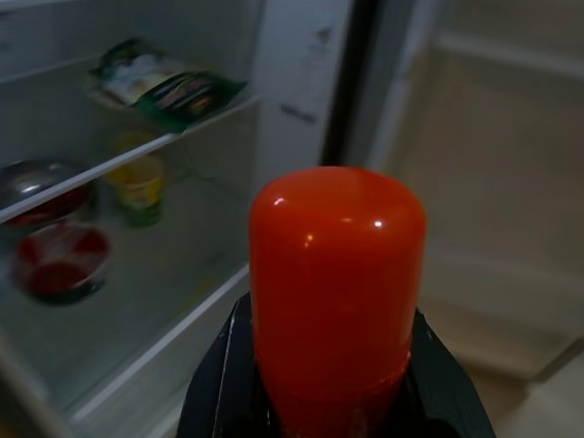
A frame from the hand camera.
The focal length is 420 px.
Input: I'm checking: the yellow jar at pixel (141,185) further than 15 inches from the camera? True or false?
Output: true
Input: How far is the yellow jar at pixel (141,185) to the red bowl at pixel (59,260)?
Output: ~6.6 inches
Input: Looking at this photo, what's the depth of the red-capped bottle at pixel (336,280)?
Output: ~2.3 inches
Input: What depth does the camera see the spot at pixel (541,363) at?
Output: ~37.3 inches
